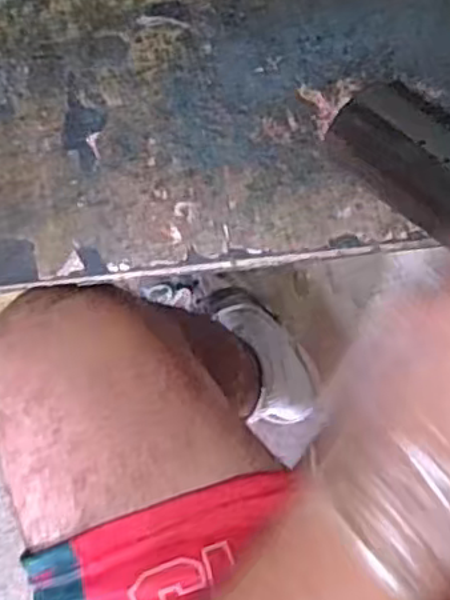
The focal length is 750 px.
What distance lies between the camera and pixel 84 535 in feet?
1.517

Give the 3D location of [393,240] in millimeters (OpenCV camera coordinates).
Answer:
(94, -34, 414)

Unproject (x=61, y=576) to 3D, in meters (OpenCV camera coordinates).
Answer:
(-0.082, 0.141, 0.472)

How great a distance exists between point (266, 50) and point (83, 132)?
0.116m

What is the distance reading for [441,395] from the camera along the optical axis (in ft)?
0.852

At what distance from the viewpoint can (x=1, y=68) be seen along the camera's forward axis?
45.0 cm

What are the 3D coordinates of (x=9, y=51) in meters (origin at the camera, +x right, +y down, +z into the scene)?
(-0.126, -0.149, 0.449)

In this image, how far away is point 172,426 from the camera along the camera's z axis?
47.5 cm

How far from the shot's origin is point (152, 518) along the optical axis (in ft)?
1.513

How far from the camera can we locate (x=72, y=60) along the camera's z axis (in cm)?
44.3

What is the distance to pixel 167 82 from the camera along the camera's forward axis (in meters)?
0.436

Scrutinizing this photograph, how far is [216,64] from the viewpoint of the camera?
0.431 m

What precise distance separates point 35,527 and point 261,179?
228mm

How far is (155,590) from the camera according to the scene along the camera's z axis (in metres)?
0.451
